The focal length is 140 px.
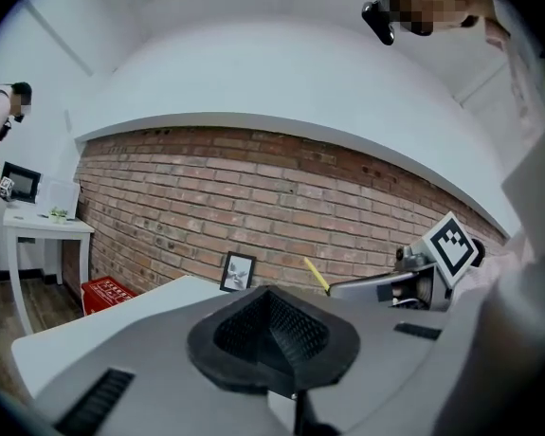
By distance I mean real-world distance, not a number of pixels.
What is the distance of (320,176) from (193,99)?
0.682 metres

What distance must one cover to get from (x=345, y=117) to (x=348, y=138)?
3.64 inches

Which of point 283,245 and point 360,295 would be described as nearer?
point 360,295

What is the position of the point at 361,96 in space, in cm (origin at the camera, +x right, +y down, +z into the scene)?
(43.5, -57.4, 49.1)

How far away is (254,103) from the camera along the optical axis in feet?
1.560

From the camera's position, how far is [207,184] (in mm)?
584

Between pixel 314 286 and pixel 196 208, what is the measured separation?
592mm

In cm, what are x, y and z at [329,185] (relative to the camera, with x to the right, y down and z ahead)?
(24.7, -14.0, 59.0)

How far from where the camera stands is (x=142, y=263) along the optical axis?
53.7 centimetres

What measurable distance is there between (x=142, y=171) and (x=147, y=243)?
1.314ft

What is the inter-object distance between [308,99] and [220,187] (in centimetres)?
53.1

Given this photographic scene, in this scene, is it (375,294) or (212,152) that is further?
(212,152)

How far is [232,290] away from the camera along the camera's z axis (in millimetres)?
492

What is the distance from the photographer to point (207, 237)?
1.835 ft

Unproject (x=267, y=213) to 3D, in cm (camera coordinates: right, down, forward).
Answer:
(-1.9, -1.7, 57.4)

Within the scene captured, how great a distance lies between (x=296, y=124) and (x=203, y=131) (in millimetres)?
470

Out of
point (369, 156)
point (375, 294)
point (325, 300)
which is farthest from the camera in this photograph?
point (369, 156)

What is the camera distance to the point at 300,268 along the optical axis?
21.72 inches

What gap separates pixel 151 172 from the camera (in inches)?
23.18

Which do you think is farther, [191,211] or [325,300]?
[191,211]

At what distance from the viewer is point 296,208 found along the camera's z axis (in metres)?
0.578

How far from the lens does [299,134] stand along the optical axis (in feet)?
1.803

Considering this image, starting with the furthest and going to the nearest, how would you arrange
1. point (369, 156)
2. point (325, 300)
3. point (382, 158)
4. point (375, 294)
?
1. point (369, 156)
2. point (382, 158)
3. point (375, 294)
4. point (325, 300)
